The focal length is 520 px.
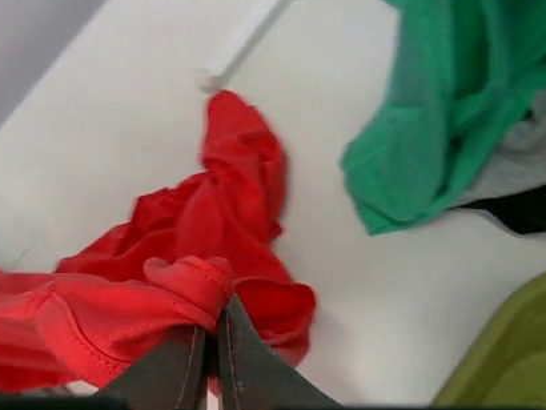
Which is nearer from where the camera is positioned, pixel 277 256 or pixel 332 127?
pixel 277 256

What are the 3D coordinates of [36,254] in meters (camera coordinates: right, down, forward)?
(-0.295, 0.062, 0.618)

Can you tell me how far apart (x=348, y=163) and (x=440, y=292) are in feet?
0.487

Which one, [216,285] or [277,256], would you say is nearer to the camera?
[216,285]

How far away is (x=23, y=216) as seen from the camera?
654 mm

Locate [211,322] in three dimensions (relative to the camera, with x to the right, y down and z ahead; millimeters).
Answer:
(-14, 26, 113)

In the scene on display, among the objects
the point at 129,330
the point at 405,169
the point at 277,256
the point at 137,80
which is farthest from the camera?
the point at 137,80

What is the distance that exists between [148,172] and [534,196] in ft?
1.331

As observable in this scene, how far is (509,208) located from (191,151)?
34.3 cm

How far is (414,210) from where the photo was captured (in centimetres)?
46.1

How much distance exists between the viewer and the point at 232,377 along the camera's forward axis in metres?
0.085

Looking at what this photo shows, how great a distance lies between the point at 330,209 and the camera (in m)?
0.535

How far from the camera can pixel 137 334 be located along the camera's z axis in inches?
4.50

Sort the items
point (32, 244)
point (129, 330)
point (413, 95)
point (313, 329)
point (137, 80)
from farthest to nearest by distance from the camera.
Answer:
point (137, 80) → point (32, 244) → point (313, 329) → point (413, 95) → point (129, 330)

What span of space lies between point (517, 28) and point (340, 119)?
237mm

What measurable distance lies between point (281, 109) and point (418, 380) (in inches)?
12.86

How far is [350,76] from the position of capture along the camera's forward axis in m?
0.603

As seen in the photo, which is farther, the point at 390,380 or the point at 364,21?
the point at 364,21

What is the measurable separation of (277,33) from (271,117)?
12.5 cm

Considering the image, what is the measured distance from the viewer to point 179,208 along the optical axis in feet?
1.796

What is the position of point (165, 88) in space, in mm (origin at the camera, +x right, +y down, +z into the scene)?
(-141, -151, 679)

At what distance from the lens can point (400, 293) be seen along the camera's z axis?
1.566 feet

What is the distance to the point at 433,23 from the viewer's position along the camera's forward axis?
0.307m
